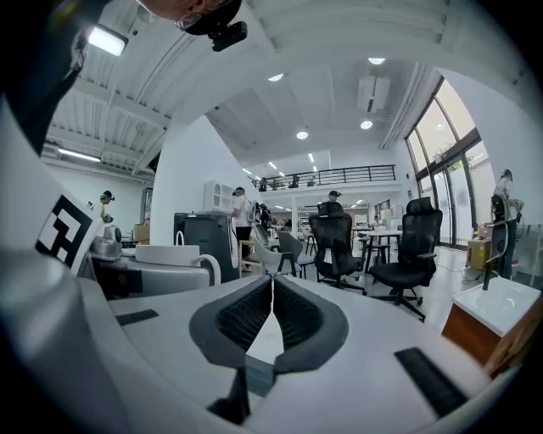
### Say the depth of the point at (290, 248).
150.8cm

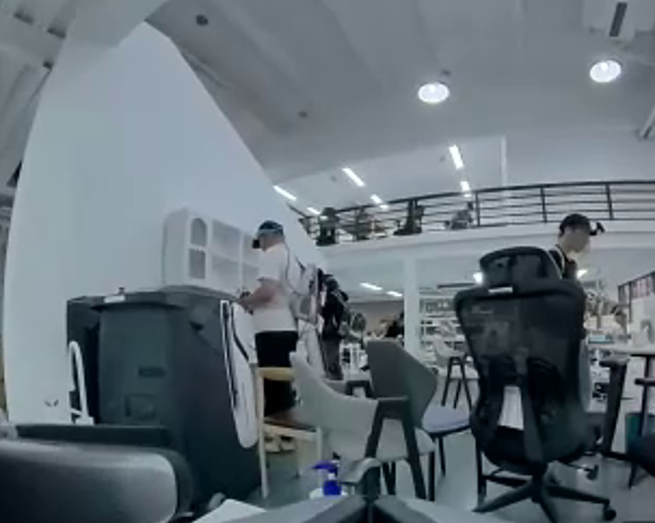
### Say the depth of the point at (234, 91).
634.0cm

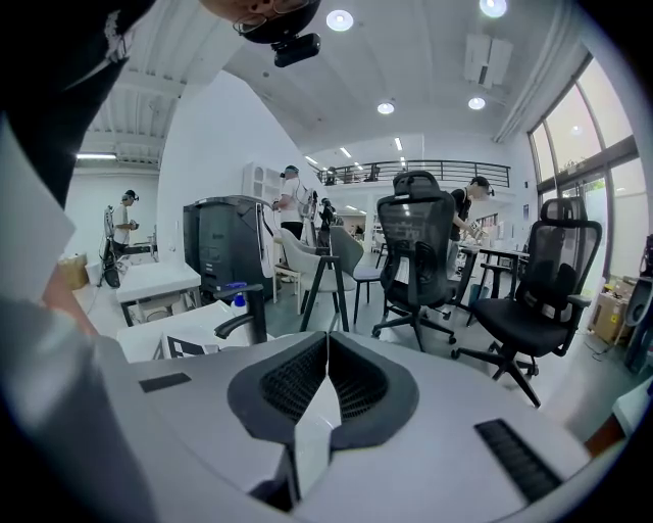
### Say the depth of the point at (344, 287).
94.0cm

